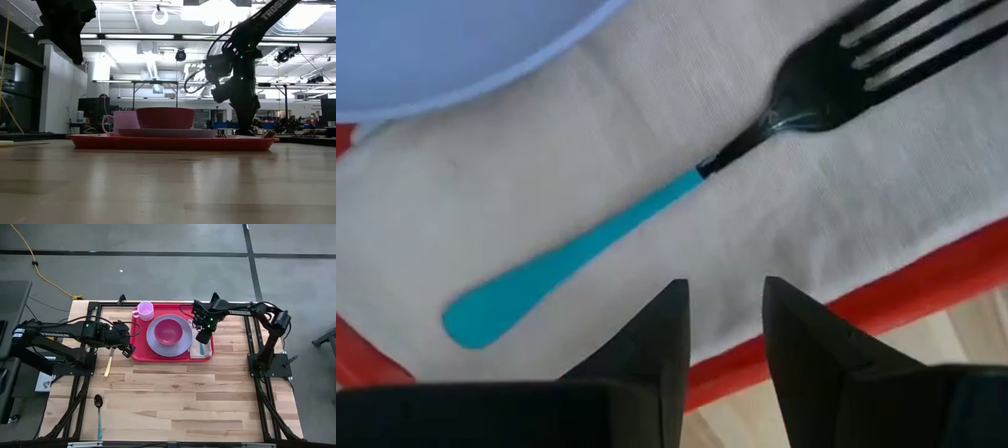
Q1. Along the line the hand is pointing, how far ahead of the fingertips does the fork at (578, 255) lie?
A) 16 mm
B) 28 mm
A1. B)

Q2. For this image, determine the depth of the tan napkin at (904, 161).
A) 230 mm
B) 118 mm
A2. B)

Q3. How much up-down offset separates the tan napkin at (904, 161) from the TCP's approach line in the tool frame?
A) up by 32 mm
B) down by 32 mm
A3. A)

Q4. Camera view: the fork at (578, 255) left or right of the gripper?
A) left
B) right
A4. A)

